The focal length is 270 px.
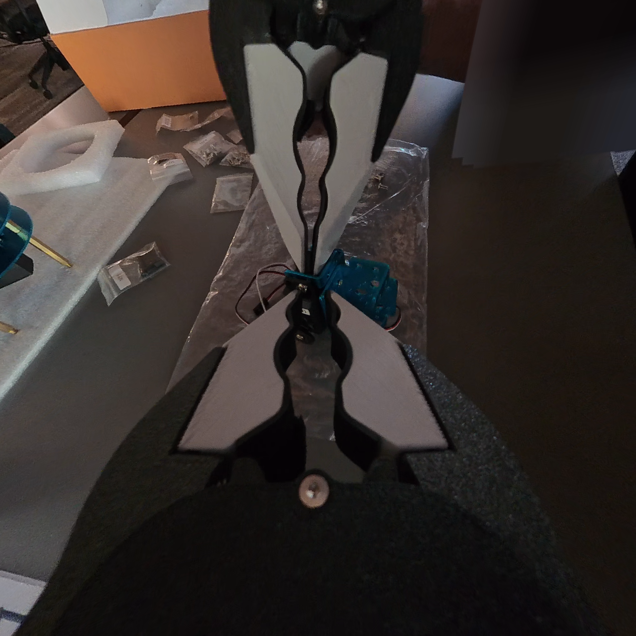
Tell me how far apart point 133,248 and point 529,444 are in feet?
1.15

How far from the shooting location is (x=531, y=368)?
0.17m

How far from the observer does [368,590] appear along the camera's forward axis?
4.0 cm

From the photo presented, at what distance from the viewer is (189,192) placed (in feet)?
0.96

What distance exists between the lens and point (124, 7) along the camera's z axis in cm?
41.4

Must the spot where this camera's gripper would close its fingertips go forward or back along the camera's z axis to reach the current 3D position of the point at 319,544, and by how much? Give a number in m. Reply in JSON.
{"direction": "back", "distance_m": 0.108}

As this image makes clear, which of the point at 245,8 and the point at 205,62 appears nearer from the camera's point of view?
the point at 245,8

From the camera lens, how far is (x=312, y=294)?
0.15 meters

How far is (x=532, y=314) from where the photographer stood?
18.7 centimetres

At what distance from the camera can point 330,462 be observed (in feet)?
0.52

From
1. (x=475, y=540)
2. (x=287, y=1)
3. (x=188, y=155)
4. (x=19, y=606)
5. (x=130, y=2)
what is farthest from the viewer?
(x=130, y=2)

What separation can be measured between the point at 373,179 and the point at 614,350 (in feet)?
0.76

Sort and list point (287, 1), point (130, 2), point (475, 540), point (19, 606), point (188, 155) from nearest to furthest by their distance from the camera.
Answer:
point (475, 540) → point (287, 1) → point (19, 606) → point (188, 155) → point (130, 2)

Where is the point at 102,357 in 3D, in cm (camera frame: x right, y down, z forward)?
(-16.8, 3.1, 20.8)

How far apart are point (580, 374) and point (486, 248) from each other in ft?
0.35

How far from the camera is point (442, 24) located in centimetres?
23.1

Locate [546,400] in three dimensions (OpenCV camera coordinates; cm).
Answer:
(13.8, 5.0, 16.1)

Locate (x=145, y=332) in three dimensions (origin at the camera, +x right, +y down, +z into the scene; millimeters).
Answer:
(-139, 11, 215)

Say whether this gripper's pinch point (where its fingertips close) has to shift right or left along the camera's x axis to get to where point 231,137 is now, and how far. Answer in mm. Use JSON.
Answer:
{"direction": "left", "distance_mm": 108}

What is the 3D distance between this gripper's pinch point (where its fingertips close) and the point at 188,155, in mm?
300

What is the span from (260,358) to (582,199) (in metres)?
0.31

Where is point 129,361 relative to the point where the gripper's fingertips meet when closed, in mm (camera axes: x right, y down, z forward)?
(-145, 48, 52)

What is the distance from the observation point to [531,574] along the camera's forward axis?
0.04 m

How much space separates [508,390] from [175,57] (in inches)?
20.17

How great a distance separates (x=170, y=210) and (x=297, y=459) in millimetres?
274

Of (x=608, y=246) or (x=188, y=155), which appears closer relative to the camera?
(x=608, y=246)

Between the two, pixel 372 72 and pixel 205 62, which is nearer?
pixel 372 72
